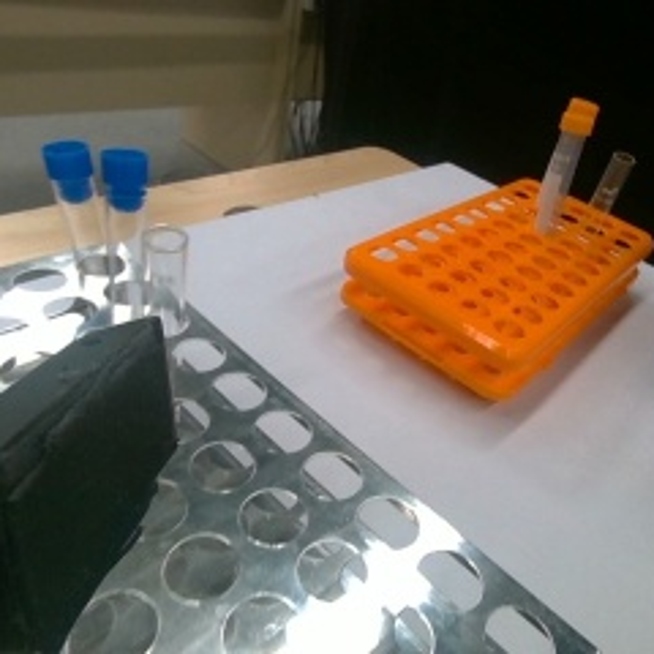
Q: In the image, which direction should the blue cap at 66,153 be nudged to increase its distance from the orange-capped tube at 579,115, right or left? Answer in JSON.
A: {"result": "left"}
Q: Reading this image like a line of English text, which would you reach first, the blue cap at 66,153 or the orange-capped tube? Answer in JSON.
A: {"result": "the blue cap"}
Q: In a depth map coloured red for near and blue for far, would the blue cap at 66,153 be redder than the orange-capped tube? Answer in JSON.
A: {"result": "yes"}
